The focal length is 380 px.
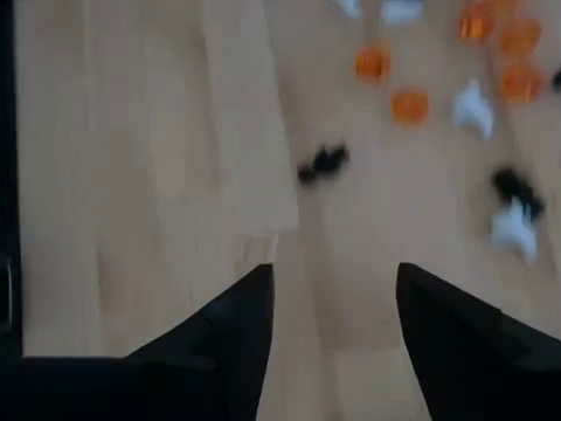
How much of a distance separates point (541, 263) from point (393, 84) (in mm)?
139

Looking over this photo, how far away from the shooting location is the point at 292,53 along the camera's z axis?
25.8 centimetres

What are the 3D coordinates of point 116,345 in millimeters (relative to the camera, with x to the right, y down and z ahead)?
(-102, 84, 241)

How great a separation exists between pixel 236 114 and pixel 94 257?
13.3 cm

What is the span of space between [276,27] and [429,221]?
0.548 feet

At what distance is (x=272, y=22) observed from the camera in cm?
26.5

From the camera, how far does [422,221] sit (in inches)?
8.78

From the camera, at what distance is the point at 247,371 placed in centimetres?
7.3

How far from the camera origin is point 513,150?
22.2cm

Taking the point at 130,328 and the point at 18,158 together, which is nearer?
the point at 130,328

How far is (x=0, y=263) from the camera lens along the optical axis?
0.815ft

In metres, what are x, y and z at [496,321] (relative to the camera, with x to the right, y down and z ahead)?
(0.040, 0.020, 0.068)

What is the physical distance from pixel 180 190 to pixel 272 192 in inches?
2.43

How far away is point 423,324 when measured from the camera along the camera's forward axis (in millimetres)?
86

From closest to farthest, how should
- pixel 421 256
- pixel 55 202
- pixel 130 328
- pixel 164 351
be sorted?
pixel 164 351, pixel 421 256, pixel 130 328, pixel 55 202

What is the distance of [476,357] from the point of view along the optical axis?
6.5 cm

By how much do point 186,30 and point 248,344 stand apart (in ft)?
0.859

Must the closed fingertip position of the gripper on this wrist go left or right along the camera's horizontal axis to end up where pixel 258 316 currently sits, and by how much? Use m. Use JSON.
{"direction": "left", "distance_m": 0.020}

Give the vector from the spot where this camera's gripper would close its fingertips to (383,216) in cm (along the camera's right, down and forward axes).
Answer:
(4.7, -1.5, 11.9)

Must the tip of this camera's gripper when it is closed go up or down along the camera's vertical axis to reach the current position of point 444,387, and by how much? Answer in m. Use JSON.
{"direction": "down", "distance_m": 0.018}

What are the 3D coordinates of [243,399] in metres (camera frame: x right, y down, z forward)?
(-0.007, 0.036, 0.072)

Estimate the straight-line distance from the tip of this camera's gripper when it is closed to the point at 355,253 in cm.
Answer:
12.2

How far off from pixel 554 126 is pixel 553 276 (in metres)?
0.090

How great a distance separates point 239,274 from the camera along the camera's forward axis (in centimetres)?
23.6

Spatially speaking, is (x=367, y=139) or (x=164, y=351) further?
(x=367, y=139)

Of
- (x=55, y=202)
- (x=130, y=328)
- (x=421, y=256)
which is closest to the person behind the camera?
(x=421, y=256)
